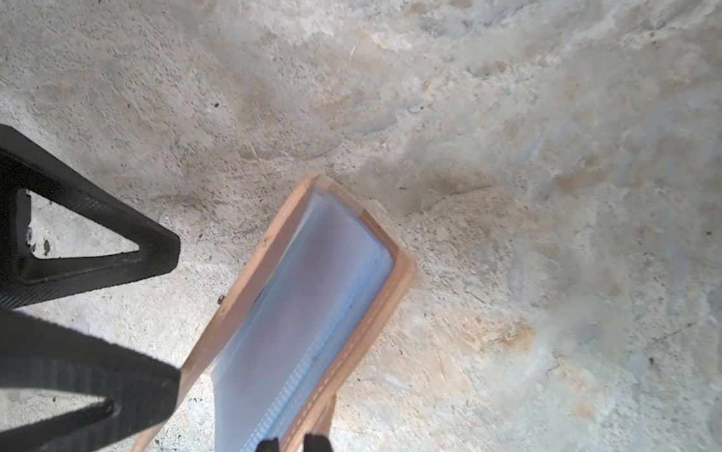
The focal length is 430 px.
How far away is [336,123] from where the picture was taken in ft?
0.627

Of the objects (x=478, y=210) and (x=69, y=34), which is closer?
(x=478, y=210)

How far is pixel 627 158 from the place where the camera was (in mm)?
178

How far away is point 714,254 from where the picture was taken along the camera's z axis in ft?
0.573

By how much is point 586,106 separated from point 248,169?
14.0cm

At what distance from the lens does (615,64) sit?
17.8 centimetres

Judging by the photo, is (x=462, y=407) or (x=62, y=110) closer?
(x=462, y=407)

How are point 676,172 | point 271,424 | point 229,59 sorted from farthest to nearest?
point 229,59
point 676,172
point 271,424

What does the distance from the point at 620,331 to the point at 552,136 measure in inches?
2.86

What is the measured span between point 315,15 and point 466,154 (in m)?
0.088

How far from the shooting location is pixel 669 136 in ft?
0.578

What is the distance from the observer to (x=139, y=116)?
0.669 feet

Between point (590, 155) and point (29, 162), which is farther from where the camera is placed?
point (590, 155)

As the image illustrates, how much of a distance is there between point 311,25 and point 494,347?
15.1cm

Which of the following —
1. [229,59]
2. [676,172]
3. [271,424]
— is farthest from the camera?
[229,59]

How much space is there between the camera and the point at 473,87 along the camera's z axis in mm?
184

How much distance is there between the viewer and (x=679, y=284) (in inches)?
6.94

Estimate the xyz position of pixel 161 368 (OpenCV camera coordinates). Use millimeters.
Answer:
(-51, 34, 102)

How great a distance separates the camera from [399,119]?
0.188 metres

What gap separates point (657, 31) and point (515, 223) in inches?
3.21

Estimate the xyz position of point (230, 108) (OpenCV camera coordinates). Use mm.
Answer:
(-64, -52, 198)

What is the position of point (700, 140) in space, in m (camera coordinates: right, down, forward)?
(0.119, -0.029, 0.175)

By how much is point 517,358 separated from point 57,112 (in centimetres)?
25.2
